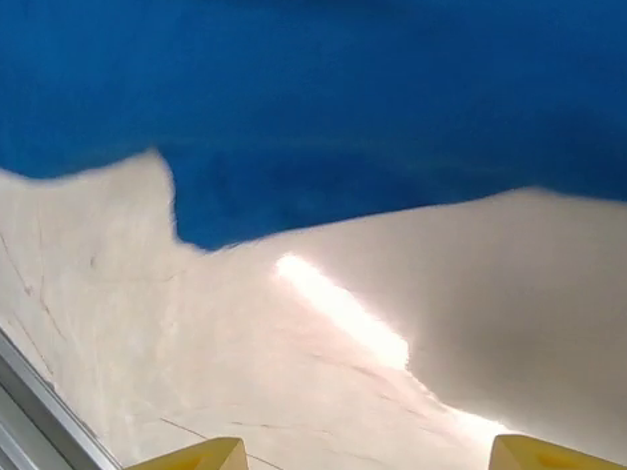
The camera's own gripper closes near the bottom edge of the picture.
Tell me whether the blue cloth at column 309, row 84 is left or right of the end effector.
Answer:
left
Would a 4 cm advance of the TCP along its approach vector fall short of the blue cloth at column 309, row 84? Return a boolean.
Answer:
true
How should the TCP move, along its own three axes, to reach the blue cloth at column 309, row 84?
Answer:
left by 1.4 cm; up by 5.5 cm; forward by 7.3 cm
